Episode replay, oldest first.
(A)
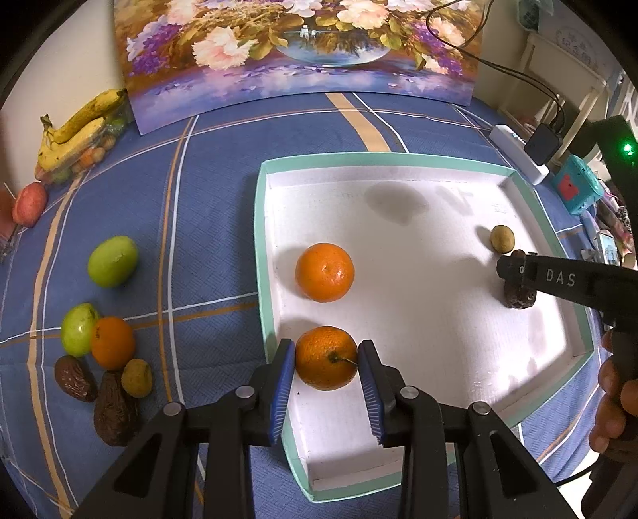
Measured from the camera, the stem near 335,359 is 115 millimeters away.
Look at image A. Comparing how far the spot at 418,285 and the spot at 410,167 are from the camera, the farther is the spot at 410,167.
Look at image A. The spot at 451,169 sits 204 millimeters from the camera.
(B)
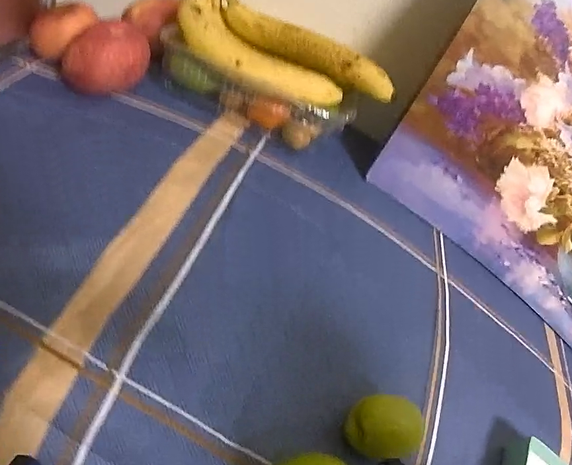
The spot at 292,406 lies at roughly 208 millimeters from the camera.
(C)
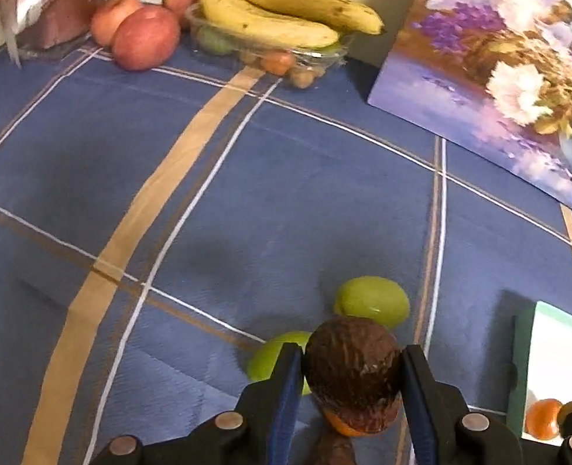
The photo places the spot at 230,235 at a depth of 258 millimeters.
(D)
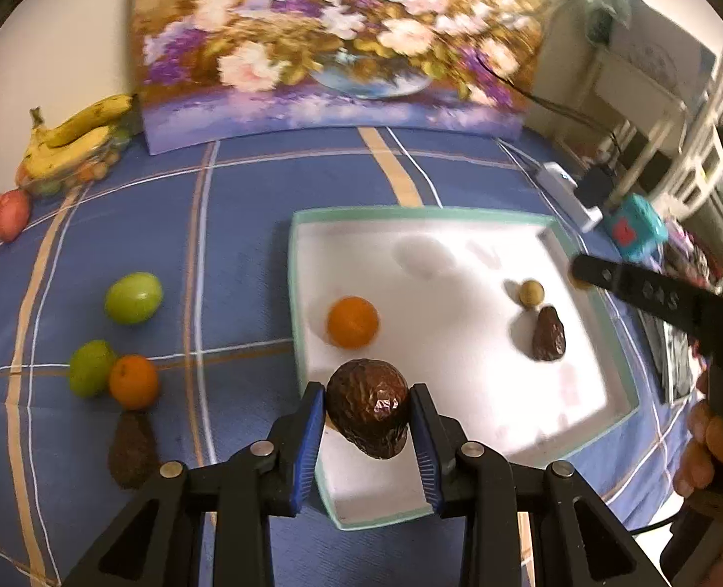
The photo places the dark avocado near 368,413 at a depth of 104 millimeters.
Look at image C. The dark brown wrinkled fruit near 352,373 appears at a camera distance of 103 millimeters.
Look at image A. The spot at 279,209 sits 186 millimeters from the camera.
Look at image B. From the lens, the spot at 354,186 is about 380 millimeters away.
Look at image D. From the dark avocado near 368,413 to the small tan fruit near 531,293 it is 208 millimeters.
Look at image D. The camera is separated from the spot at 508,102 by 390 millimeters.
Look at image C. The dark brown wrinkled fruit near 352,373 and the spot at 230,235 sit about 171 millimeters from each other.
